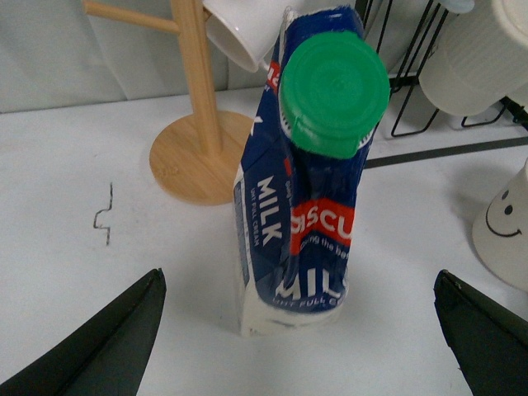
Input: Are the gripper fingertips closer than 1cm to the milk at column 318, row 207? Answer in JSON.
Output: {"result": false}
